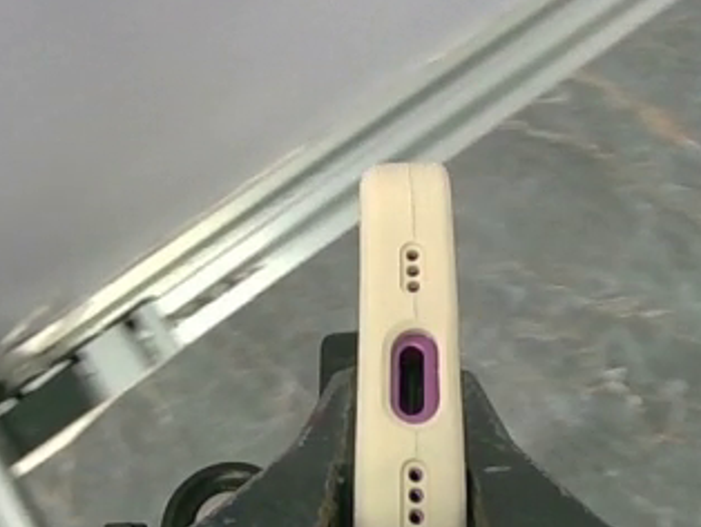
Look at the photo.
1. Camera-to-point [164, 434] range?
14.8 in
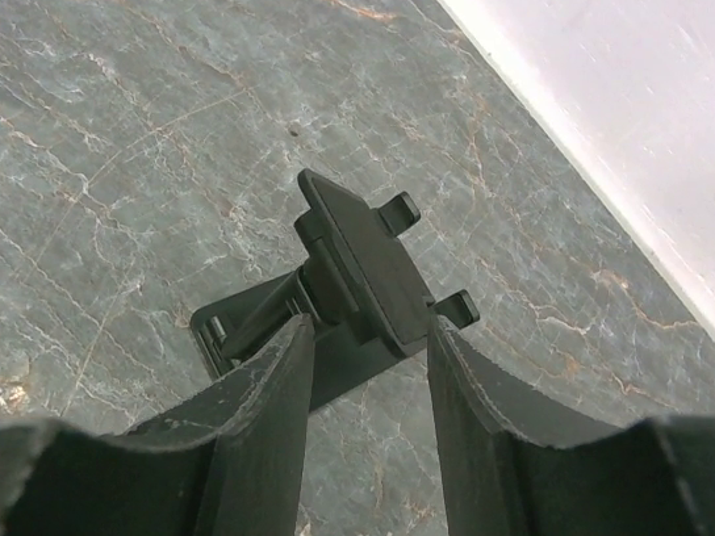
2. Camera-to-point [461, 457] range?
3.6 in
